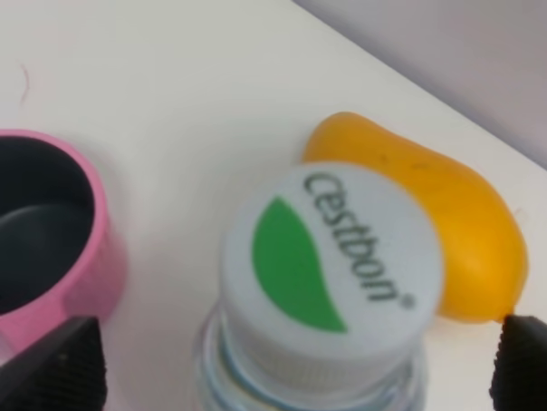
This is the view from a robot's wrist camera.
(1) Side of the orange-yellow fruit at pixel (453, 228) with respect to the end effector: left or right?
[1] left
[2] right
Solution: 2
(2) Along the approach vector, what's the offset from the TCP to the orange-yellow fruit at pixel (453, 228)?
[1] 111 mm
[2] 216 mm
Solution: 1
